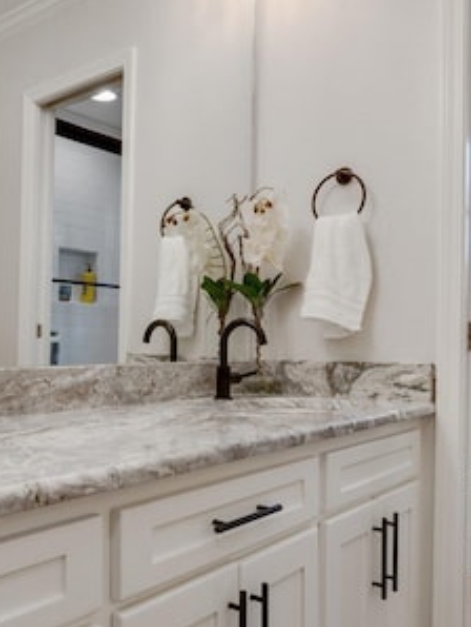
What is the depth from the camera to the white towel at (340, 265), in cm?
178.6
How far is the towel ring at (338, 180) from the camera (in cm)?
185.4
